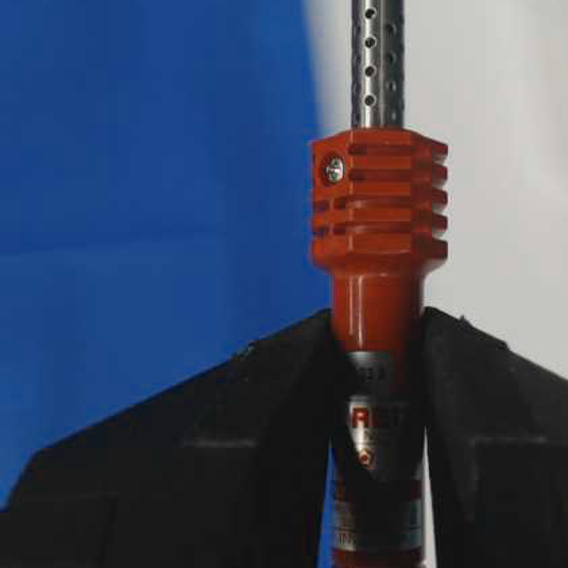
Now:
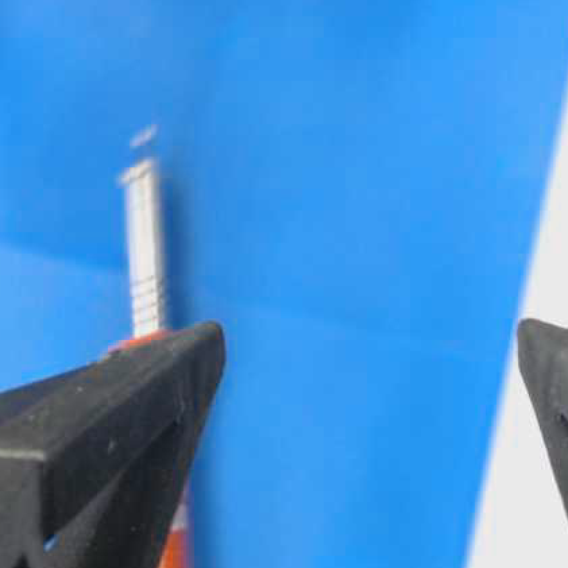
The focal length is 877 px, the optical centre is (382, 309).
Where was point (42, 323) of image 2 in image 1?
out of view
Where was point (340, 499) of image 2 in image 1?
hidden
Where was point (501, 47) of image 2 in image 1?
out of view
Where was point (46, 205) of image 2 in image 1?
out of view
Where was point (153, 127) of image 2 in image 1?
out of view
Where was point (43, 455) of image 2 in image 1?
on the gripper
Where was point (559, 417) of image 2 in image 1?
on the gripper
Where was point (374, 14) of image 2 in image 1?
out of view
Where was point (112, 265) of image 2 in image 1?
out of view
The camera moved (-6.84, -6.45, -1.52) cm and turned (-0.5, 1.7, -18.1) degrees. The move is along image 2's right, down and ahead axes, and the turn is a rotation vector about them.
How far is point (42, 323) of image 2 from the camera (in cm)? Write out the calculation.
Match in image 1: out of view, so can't triangulate
Estimated depth ≈ 33.9 cm
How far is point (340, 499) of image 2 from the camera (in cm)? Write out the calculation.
Match in image 1: hidden, so can't triangulate
Estimated depth ≈ 32.8 cm
